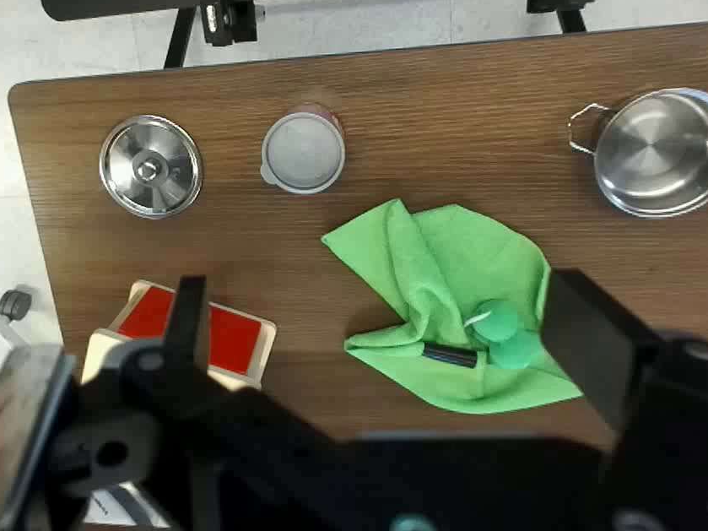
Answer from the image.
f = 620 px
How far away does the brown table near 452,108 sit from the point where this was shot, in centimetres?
around 52.5 cm
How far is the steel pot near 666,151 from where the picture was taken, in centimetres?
around 49.7 cm
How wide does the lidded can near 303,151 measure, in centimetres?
around 6.9 cm
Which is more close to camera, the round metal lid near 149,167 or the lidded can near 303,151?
the lidded can
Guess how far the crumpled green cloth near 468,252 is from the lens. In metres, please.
around 0.565 m
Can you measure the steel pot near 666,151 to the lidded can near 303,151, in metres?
around 0.291 m
